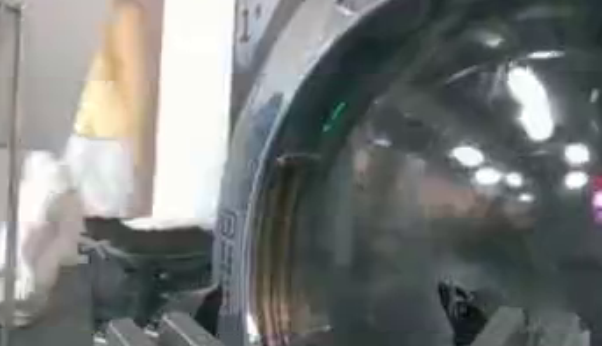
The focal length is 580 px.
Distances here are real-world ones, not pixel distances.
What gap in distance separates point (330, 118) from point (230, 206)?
0.409 feet

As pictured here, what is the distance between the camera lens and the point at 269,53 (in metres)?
0.554

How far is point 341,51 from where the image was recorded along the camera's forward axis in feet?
1.532

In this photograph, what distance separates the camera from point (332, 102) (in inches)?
19.41

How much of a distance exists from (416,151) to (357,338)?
172 millimetres

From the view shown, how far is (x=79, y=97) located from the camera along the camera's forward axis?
64.75 inches

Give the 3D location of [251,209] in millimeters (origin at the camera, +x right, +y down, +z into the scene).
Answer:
(-43, 32, 512)

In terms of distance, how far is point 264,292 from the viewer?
51.7 centimetres

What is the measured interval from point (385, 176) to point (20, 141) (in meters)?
1.259

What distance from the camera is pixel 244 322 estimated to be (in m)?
0.510

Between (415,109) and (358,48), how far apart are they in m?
0.067

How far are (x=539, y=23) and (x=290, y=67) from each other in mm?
202

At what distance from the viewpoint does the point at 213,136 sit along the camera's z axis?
1.951 m

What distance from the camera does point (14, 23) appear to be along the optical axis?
1.423 meters

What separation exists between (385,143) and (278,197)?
10.6 cm

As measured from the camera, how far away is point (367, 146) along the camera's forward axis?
0.501 metres

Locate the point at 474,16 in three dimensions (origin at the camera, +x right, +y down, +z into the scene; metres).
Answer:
(0.123, -0.110, 0.407)

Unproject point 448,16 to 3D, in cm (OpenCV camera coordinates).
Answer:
(10.7, -11.3, 41.8)
